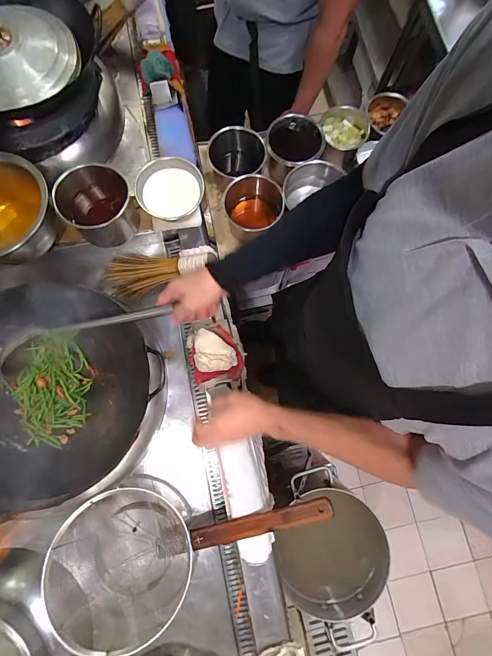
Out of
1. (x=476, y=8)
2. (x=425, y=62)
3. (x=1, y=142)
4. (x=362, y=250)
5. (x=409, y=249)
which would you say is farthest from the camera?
(x=425, y=62)

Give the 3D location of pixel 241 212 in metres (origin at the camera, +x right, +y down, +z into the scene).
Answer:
(-0.012, -0.341, 0.920)

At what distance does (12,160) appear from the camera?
72.4 centimetres

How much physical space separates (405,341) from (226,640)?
2.752ft

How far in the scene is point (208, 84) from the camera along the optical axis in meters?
1.459

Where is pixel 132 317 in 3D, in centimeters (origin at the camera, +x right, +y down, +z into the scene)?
(-21.8, -2.0, 59.9)

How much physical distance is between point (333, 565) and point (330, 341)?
3.011 feet

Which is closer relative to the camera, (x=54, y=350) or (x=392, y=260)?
(x=392, y=260)

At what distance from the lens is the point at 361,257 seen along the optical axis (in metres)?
0.347

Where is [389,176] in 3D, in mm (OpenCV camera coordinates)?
(173, -182, 377)

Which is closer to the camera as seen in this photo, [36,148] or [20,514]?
[20,514]

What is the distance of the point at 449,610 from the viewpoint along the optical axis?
131.0cm

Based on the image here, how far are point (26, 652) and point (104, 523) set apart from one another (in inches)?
9.10

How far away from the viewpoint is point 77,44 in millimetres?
859

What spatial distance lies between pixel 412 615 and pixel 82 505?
58.07 inches

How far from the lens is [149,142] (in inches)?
38.35

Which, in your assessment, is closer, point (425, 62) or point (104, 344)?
point (104, 344)

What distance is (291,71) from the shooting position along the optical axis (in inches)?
35.92

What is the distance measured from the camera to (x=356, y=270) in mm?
361

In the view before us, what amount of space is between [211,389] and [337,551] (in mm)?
746

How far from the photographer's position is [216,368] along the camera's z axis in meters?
0.717

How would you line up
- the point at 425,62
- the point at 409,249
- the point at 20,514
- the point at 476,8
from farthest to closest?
the point at 425,62
the point at 476,8
the point at 20,514
the point at 409,249

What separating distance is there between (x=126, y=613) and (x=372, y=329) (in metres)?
0.833
